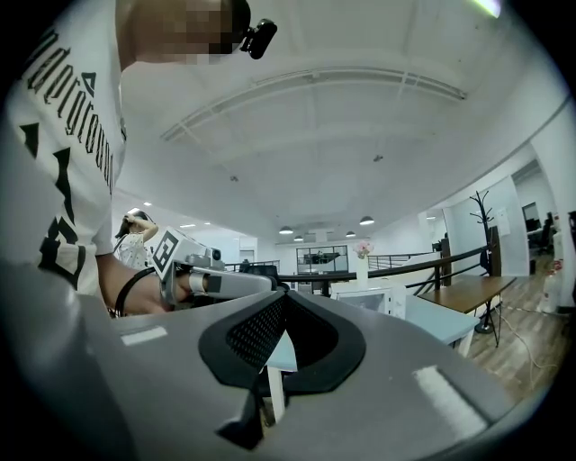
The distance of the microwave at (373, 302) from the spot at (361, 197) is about 17 feet.
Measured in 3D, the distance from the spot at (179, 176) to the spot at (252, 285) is 11 feet.
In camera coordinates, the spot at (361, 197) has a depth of 16 feet.
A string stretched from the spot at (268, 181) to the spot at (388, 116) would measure 11 feet.
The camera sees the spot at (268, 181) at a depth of 13 feet.
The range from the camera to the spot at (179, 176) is 8 feet.
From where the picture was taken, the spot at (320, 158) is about 11 feet away.
